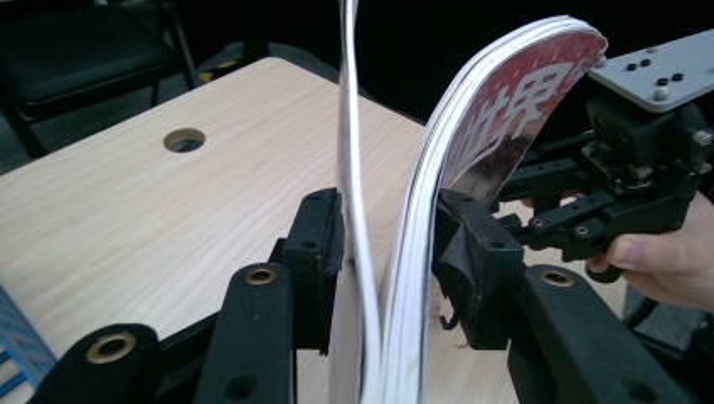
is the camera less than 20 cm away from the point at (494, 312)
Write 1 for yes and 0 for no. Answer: 1
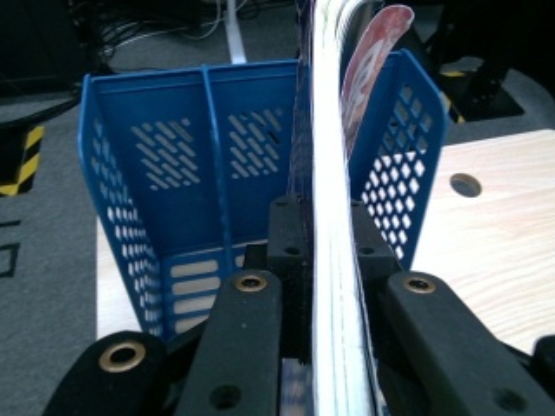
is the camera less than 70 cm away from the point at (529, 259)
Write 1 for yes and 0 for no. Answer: 1
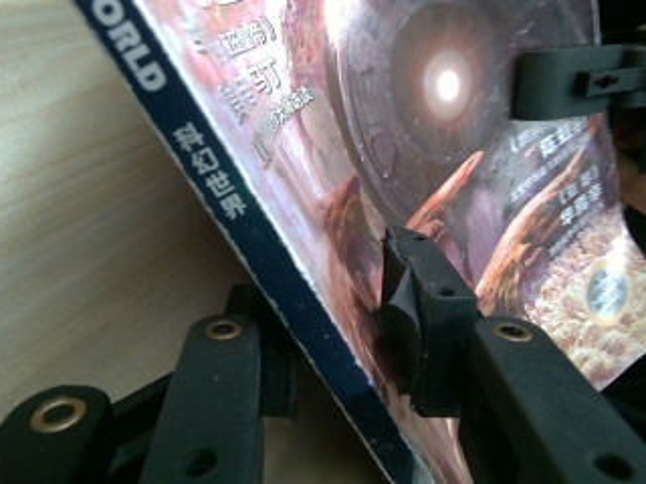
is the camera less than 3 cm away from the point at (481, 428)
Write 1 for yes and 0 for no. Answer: 0
